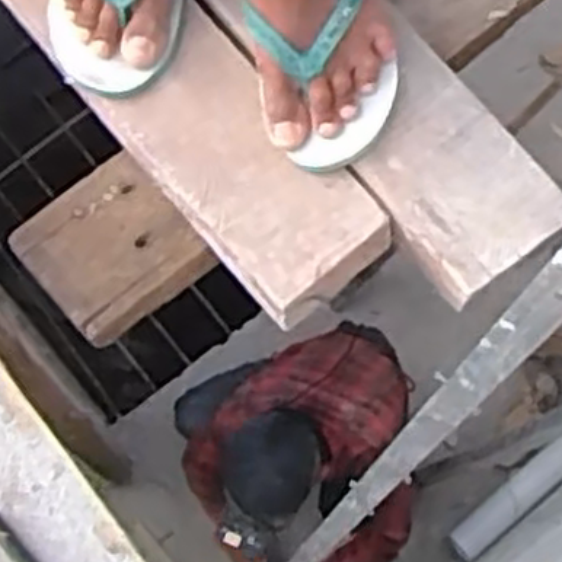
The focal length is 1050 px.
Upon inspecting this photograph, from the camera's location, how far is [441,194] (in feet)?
2.660

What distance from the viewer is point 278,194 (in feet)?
2.753

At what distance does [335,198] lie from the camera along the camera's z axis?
834 mm

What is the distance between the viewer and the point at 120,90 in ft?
2.792

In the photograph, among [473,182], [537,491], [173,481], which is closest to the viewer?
[473,182]

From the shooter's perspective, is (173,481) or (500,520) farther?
(173,481)

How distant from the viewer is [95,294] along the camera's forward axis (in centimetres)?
87.2

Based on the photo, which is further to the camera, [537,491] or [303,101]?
[537,491]

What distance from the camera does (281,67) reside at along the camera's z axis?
31.68 inches

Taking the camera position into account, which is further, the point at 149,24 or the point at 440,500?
the point at 440,500

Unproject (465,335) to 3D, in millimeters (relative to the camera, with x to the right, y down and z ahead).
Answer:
(455, 135, 2593)

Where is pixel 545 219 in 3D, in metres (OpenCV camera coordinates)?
(0.205, -0.048, 0.816)

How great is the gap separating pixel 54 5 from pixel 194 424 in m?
1.594

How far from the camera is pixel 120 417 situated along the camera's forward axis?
9.227 ft

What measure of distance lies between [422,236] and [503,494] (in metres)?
1.835

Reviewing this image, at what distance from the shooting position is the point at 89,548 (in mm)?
714

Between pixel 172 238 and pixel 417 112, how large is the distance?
8.99 inches

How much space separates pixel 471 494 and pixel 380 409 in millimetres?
606

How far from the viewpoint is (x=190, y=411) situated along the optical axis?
2.416 metres

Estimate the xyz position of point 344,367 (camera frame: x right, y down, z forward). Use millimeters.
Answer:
(132, 180, 2186)

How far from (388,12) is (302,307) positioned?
249 mm

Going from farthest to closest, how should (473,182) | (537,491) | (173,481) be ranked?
(173,481) → (537,491) → (473,182)

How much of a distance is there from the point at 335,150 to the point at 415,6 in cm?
19.6
